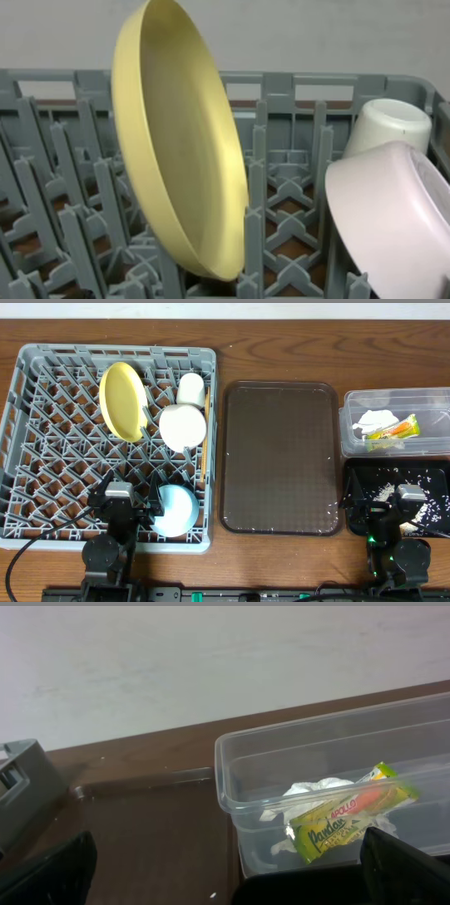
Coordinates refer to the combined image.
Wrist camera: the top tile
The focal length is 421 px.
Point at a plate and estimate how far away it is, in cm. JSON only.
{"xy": [178, 138], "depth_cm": 29.3}
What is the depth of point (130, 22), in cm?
21.4
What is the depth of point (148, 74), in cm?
26.1
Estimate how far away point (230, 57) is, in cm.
59.0
